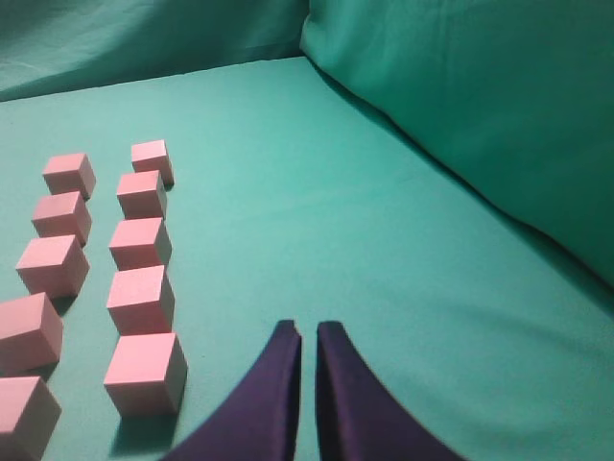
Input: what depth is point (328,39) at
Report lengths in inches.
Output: 22.5
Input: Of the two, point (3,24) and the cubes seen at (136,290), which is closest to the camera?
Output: cubes seen at (136,290)
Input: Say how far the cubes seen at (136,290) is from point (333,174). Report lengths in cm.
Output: 20.0
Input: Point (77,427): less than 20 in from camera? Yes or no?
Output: Yes
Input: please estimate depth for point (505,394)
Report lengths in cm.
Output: 24.3
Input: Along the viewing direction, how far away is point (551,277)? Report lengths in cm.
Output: 30.7
